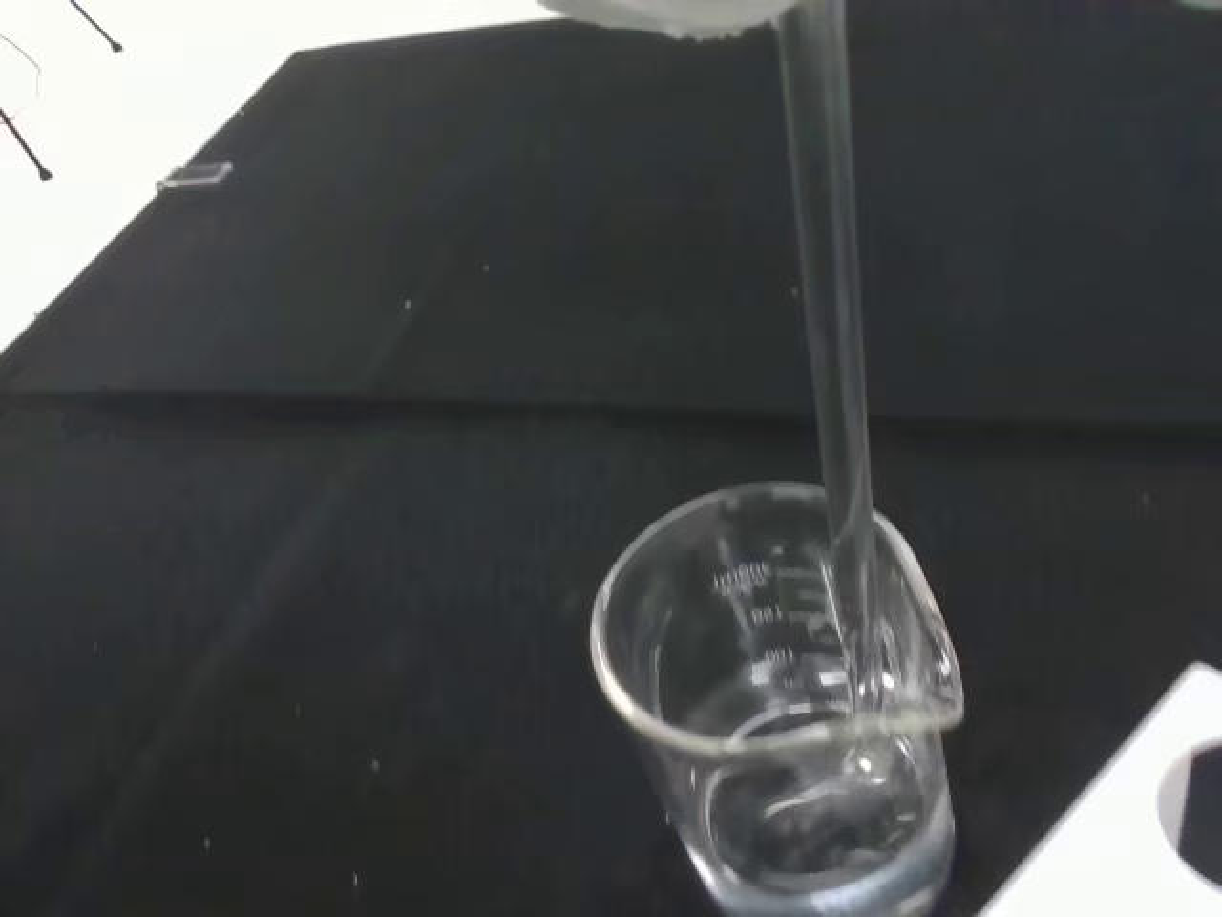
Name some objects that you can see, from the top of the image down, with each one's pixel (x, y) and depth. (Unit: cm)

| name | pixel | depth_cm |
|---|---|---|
| small clear plastic piece | [207, 174] | 68.1 |
| clear glass beaker | [716, 637] | 27.6 |
| white plastic part | [1114, 853] | 19.3 |

